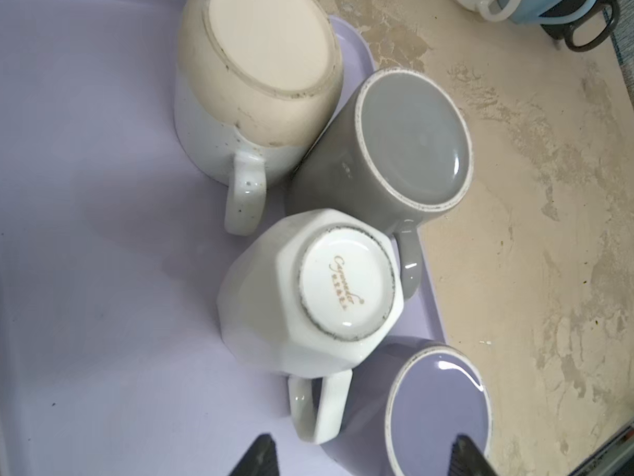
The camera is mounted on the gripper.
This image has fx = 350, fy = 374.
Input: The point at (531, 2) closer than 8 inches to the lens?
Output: no
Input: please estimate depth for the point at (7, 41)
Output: about 9.1 inches
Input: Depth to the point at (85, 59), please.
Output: about 9.6 inches
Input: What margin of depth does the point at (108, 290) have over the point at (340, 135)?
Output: about 1.5 inches
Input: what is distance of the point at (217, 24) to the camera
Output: about 6.9 inches
